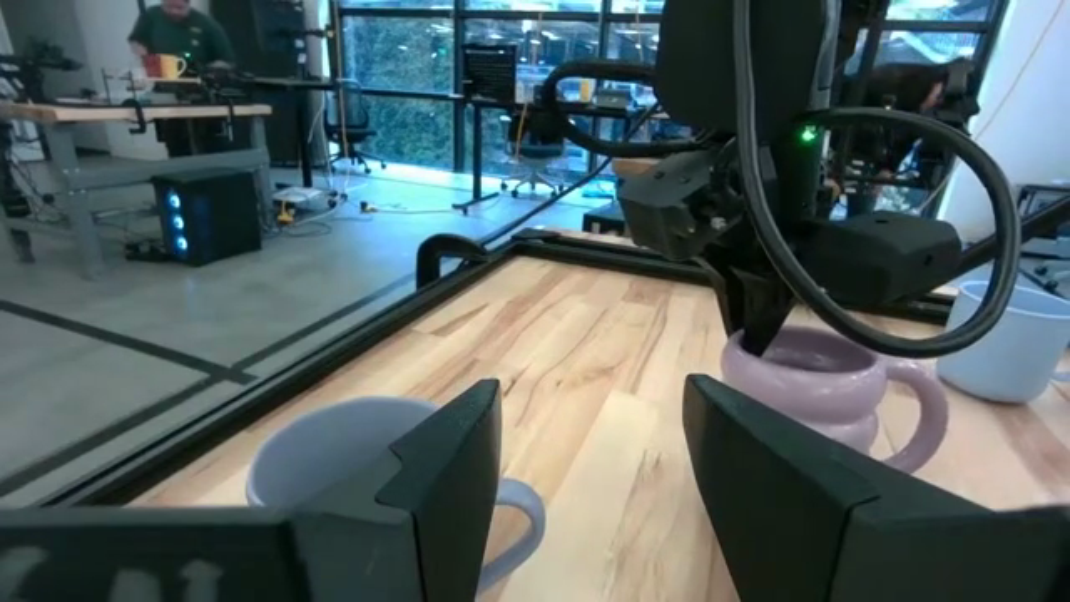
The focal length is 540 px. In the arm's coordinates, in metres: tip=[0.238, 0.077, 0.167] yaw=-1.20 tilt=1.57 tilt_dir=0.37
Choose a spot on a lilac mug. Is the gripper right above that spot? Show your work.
Lilac mug: pixel (799, 390)
Spot straight below the gripper: below the picture
Error right in the picture ≈ 0.125 m
Error up in the picture ≈ 0.146 m
Picture right, in the arm's axes = (cos(yaw), sin(yaw)) = (cos(-1.20), sin(-1.20)) = (0.362, -0.932)
Picture up, in the arm's axes = (-sin(yaw), cos(yaw)) = (0.932, 0.362)
Move = error right × picture right + error up × picture up = 0.125 × (0.362, -0.932) + 0.146 × (0.932, 0.362) = (0.181, -0.064) m
New position = tip + move = (0.238, 0.077) + (0.181, -0.064) = (0.419, 0.013) m
Length of the move = √(0.181² + (-0.064)²) = 0.192 m
Lined up (within 0.02 m)? 0.192 ≥ 0.02, so no
